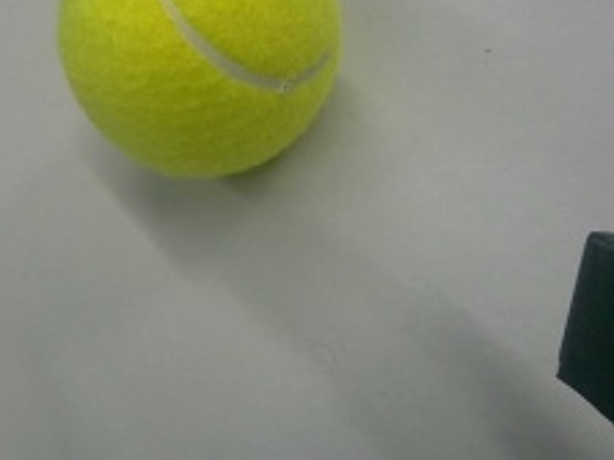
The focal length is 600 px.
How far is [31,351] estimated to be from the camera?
0.511 ft

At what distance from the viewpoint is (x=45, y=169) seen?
0.596 ft

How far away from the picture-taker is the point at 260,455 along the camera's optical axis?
13.0 cm

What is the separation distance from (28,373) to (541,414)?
12.6 centimetres

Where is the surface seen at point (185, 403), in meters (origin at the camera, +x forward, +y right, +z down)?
(0.139, -0.029, 0.042)

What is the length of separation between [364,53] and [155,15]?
0.236 feet

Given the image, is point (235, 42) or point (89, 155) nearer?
point (235, 42)

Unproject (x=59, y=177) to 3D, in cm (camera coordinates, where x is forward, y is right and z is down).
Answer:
(17.9, -7.7, -1.6)

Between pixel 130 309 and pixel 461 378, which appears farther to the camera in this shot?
pixel 130 309

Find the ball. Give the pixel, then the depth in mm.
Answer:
(199,50), 117 mm

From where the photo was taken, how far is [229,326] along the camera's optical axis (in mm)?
145

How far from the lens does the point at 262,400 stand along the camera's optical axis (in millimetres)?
136

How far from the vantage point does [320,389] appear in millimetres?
134

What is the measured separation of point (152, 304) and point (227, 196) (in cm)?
3.5

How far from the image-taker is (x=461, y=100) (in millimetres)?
158

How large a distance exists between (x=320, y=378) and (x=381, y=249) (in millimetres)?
34

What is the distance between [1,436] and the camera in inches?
5.80

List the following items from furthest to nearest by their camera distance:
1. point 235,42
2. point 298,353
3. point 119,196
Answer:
1. point 119,196
2. point 298,353
3. point 235,42
